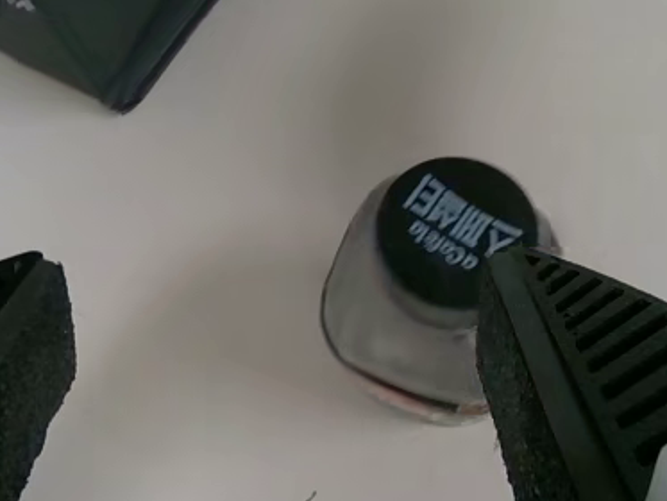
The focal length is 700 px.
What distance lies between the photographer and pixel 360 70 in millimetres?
360

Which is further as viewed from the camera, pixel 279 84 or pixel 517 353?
pixel 279 84

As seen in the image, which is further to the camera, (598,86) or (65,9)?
(598,86)

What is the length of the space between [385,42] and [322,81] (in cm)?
4.0

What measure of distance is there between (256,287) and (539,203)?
140 mm

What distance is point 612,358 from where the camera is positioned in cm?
9.4

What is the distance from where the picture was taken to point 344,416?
1.020ft

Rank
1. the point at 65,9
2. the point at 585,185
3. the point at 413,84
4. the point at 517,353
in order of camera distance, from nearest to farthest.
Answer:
the point at 517,353 → the point at 65,9 → the point at 585,185 → the point at 413,84

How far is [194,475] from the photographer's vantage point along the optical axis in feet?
1.01

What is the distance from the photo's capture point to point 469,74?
35.5 cm

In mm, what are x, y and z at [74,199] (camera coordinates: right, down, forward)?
(-131, -26, 350)

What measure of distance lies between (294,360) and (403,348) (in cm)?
14.0

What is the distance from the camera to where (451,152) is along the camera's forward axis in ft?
1.12

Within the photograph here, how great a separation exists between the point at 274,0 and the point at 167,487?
25.4 centimetres

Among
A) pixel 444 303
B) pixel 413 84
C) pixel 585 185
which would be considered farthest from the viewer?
pixel 413 84

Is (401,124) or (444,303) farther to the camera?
(401,124)

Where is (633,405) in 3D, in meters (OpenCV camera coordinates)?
(0.035, 0.018, 0.084)

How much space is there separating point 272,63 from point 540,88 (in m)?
0.14

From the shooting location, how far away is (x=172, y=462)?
0.31 metres

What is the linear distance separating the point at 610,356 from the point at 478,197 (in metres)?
0.08

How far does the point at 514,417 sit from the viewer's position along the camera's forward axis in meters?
0.10

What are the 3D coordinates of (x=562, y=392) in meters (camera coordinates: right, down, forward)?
(0.029, 0.018, 0.089)

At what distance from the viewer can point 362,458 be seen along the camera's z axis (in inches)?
12.01
